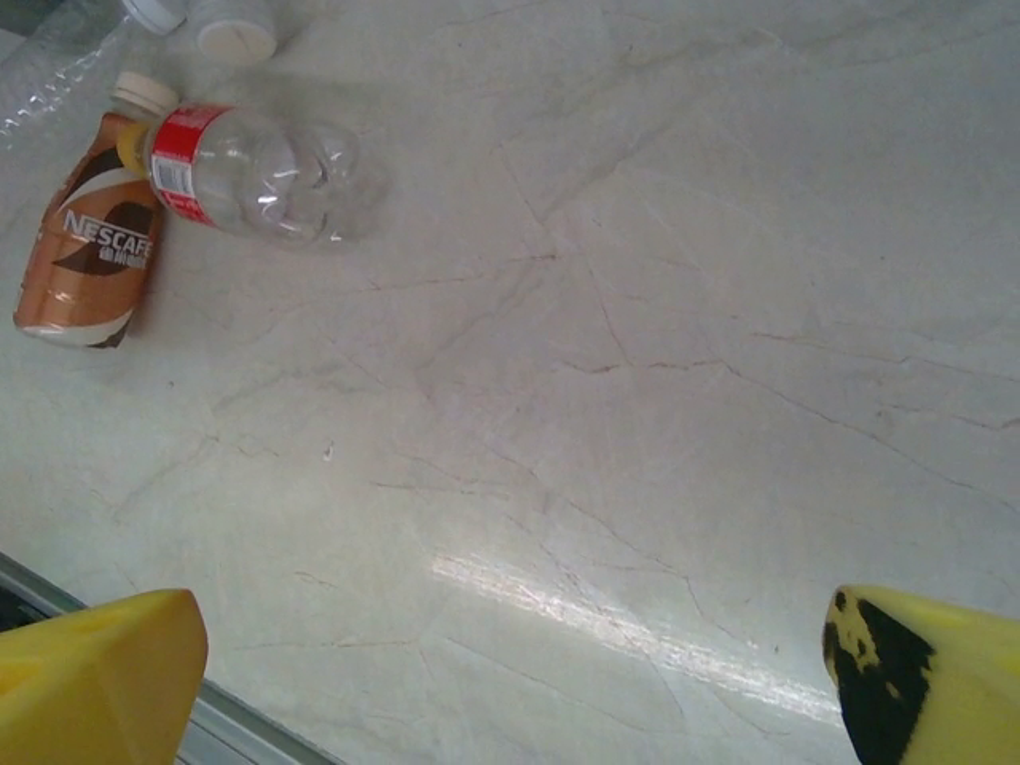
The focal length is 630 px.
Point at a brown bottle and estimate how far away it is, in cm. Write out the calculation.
Position in the image: (98, 243)
Opposite edges: (63, 344), (151, 81)
Apparent size = sqrt((151 - 63)^2 + (344 - 81)^2) = 277 px
Real size ≈ 16.6 cm
Depth = focal length * real size / apparent size = 630 * 16.6 / 277 = 37.8 cm
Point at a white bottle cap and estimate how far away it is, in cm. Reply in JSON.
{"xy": [136, 88], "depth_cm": 36.9}
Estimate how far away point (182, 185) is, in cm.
29.5
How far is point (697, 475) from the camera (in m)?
0.245
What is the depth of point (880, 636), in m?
0.080
